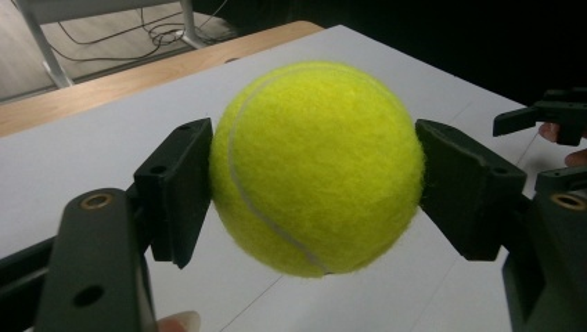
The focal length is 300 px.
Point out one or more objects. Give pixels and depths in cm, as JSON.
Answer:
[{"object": "tennis ball", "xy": [317, 166], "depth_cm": 8.2}]

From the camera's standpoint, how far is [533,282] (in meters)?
0.068

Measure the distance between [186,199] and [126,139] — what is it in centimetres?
28.0

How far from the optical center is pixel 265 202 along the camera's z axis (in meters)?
0.085

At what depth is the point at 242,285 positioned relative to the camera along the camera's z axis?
219 mm

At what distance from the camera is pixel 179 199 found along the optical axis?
0.079 meters

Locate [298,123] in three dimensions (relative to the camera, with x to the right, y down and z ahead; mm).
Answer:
(2, -11, 82)

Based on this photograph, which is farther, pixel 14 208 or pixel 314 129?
pixel 14 208

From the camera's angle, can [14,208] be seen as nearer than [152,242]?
No

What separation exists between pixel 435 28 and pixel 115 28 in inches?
78.65

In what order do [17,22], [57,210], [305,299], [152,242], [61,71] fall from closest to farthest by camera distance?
[152,242]
[305,299]
[57,210]
[61,71]
[17,22]

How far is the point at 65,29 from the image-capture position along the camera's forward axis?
1.893 m

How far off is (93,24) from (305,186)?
99.93 inches

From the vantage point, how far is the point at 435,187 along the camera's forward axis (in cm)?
9.7

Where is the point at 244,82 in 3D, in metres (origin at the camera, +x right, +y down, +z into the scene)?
(-0.067, -0.118, 0.425)

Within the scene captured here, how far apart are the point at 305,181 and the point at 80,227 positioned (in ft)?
0.173

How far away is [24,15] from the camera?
1285 millimetres

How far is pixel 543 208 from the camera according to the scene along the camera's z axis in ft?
0.220
